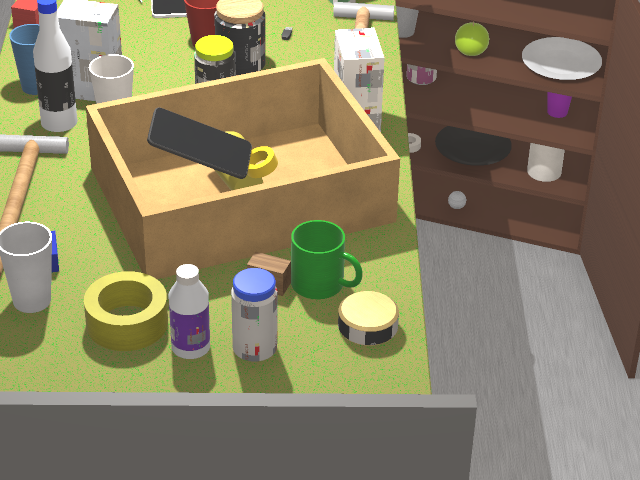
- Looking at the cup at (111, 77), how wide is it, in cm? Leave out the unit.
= 7
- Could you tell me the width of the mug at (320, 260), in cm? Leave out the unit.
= 9
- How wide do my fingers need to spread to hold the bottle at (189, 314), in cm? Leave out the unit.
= 5
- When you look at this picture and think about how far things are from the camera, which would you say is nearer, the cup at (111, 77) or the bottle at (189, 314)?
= bottle
